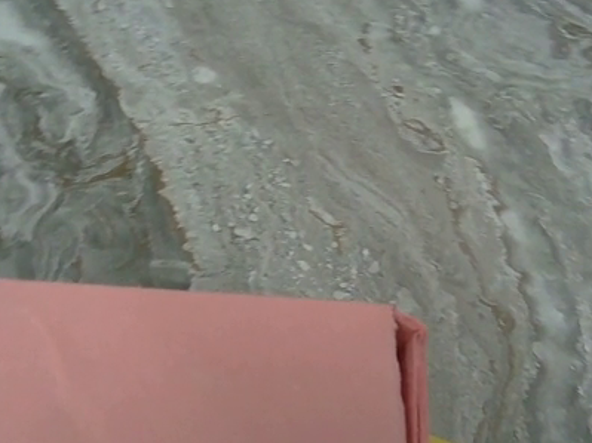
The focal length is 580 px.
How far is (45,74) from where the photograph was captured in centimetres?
22.5

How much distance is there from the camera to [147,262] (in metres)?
0.179

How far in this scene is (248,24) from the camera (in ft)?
0.888

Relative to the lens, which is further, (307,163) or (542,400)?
(307,163)

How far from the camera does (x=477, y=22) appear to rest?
12.19 inches

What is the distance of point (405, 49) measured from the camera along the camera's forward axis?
28.0cm

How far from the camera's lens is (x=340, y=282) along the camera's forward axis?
18.7cm

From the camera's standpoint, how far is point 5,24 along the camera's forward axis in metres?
0.241

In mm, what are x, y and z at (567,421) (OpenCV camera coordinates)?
(81, 60, 168)

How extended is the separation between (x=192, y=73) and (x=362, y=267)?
11.1 cm

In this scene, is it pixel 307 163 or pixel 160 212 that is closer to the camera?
pixel 160 212

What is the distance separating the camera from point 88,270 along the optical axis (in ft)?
0.572

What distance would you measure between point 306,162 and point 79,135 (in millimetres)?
82

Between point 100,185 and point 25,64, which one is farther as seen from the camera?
point 25,64

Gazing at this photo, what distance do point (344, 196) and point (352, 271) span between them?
3.3 cm

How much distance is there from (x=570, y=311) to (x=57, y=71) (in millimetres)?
209

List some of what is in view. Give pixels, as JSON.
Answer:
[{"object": "pink panel", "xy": [114, 437]}]

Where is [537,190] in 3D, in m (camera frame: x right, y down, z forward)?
(0.099, -0.013, 0.232)
